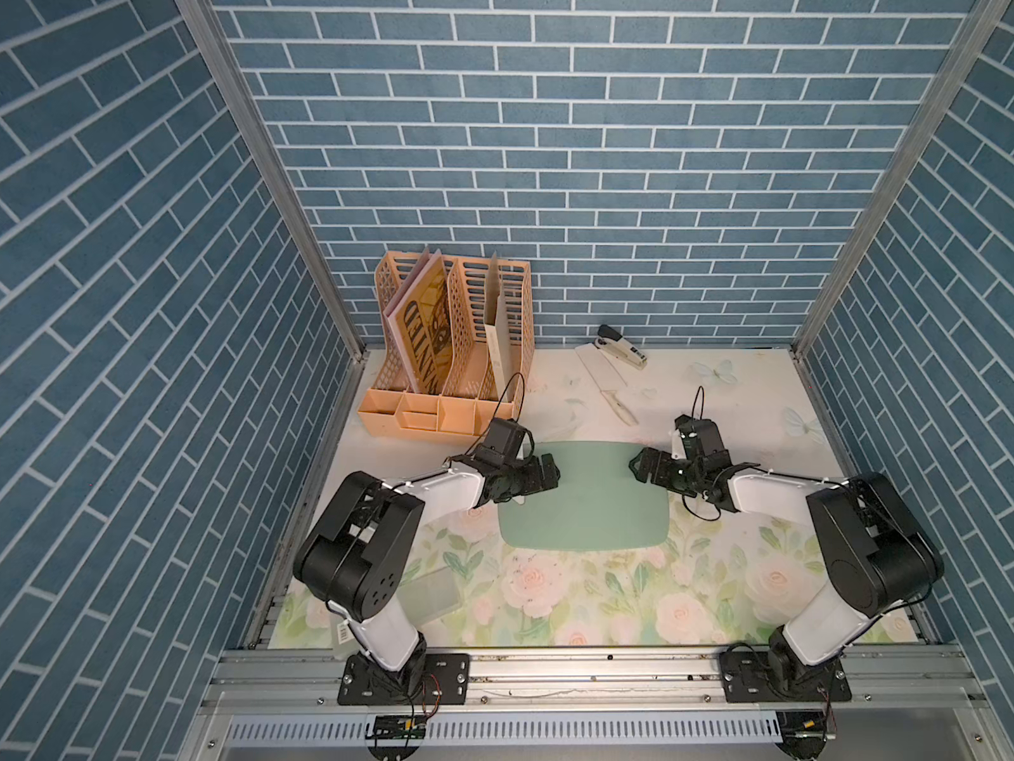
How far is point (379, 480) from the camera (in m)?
0.532
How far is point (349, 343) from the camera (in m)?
1.228
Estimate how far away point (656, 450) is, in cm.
89.3
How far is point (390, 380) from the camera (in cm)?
111.3
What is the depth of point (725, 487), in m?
0.703
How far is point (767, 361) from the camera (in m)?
1.227
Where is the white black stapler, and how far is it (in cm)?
(608, 340), 121.1 cm
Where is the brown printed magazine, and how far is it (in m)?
(419, 316), 0.953 m
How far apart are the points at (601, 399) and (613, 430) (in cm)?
8.1
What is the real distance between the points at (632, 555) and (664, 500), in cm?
14.6
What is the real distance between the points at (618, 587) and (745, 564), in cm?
24.5
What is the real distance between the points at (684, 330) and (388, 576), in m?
0.975
